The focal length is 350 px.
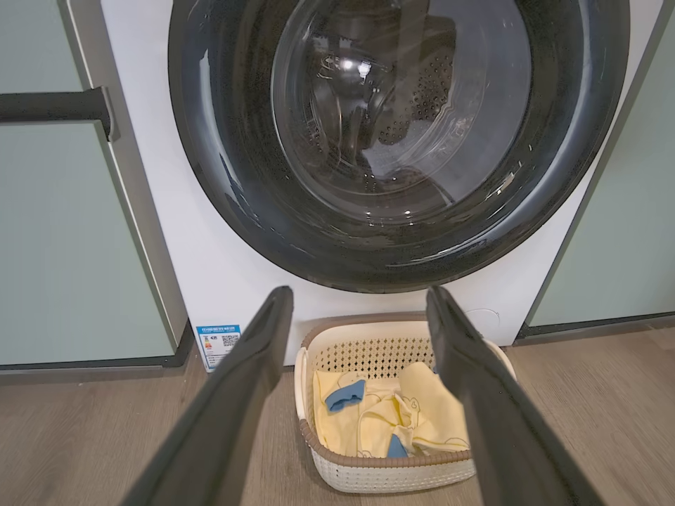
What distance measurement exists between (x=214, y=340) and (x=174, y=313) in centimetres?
7.8

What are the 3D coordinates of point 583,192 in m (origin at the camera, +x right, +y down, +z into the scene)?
(0.360, -0.088, 0.476)

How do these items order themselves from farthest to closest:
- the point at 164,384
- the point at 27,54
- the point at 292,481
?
1. the point at 164,384
2. the point at 292,481
3. the point at 27,54

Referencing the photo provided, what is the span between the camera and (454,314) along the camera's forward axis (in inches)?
3.35

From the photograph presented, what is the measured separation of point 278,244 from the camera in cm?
44.3

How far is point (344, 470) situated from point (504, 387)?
42.2 cm

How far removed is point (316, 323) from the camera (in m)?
0.59

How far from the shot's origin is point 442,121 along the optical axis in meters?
0.43

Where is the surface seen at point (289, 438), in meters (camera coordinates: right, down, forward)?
(-0.077, 0.301, 0.570)

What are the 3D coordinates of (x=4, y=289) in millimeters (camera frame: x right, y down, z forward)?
(-457, 50, 485)

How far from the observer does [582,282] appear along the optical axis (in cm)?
59.5

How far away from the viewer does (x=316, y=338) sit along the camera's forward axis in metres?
0.56

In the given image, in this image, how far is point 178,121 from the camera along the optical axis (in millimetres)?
349

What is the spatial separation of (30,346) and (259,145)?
0.50m

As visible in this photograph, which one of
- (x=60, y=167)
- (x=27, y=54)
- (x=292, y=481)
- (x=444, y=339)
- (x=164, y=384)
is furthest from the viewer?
(x=164, y=384)

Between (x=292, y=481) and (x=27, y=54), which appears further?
(x=292, y=481)

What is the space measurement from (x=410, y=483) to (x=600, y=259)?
47.8 centimetres

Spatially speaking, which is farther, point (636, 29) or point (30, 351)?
point (30, 351)

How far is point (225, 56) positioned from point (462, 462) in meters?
0.52

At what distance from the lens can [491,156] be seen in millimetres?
443

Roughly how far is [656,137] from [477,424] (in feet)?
1.92

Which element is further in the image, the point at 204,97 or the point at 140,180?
the point at 140,180

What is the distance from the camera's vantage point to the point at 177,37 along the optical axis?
0.30 metres
